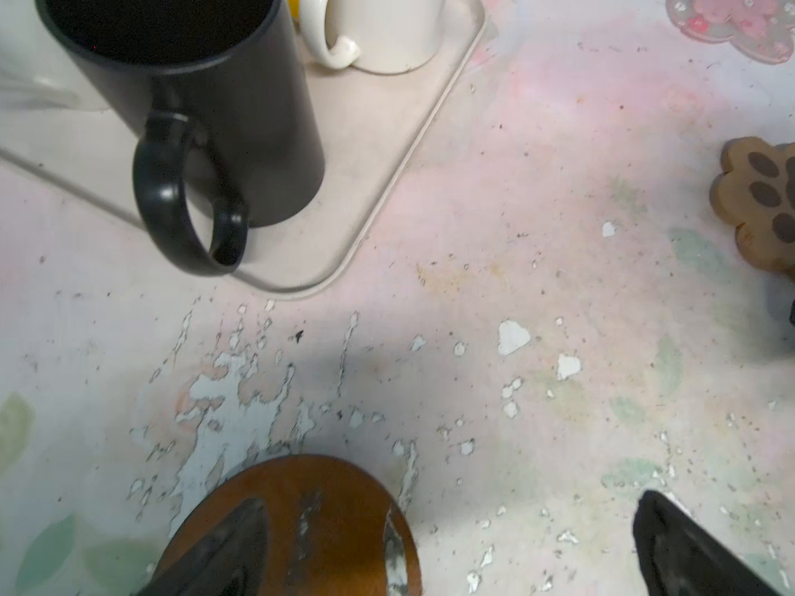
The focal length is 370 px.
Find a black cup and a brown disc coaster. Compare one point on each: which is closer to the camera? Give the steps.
Black cup: pixel (177, 72), depth ≈ 12.3 cm
Brown disc coaster: pixel (323, 524), depth ≈ 16.5 cm
Compare the depths: 12.3 < 16.5
Closer: black cup
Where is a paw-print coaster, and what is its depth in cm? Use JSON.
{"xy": [791, 212], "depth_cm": 27.6}
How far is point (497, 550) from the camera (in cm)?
18.1
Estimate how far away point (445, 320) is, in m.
0.21
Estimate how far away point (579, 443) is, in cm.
20.2
